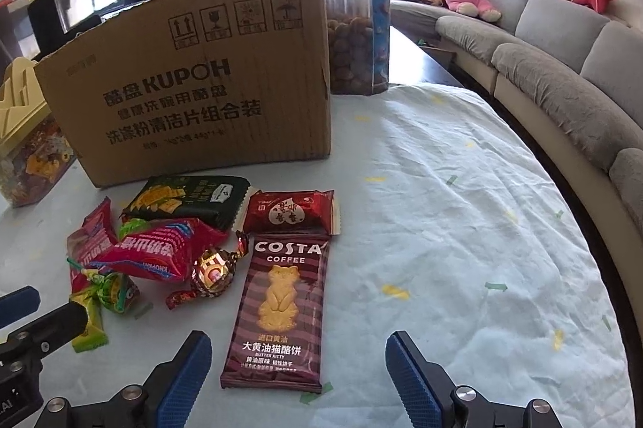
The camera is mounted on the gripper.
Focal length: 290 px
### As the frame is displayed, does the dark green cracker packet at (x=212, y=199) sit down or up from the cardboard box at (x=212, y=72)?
down

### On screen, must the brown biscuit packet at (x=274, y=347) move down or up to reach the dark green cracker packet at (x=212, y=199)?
up

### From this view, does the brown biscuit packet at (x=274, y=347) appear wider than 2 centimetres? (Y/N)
Y

